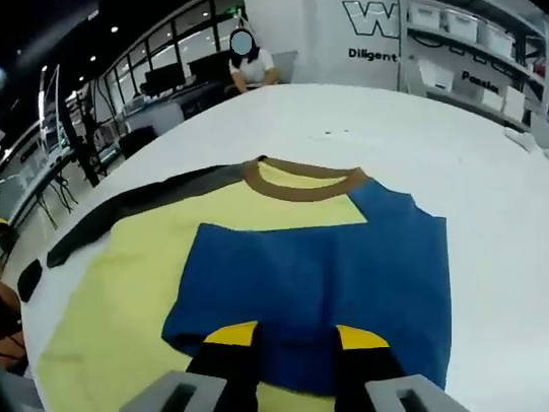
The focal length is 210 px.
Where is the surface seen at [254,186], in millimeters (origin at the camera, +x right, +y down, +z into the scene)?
(-22, -22, 235)

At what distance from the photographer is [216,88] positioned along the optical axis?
6.218 ft

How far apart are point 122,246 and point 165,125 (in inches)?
84.33

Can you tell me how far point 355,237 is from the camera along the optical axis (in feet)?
0.517

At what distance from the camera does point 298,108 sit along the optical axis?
0.487 meters

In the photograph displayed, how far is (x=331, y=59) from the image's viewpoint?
1952 millimetres

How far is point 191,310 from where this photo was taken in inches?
5.11

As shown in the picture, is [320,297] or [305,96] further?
[305,96]

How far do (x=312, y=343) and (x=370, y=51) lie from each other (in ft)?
8.442

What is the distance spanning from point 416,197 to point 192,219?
235 mm

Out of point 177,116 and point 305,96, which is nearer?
point 305,96

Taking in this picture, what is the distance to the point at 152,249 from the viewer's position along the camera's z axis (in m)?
0.186

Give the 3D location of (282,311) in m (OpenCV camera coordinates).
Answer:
(0.004, 0.065, 0.122)

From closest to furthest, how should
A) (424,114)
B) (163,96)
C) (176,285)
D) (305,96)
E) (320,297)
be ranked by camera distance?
(320,297), (176,285), (424,114), (305,96), (163,96)

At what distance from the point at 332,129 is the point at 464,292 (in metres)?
0.320

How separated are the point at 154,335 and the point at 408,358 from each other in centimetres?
16.8

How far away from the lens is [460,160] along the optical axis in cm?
24.0

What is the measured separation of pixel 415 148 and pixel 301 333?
31.1cm

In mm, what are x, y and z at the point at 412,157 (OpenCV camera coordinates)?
(192, -73, 252)

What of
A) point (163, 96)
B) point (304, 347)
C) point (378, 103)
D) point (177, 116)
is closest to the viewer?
point (304, 347)

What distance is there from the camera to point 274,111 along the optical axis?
1.612 ft

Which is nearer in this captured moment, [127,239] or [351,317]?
[351,317]

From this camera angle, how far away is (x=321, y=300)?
12.3 centimetres
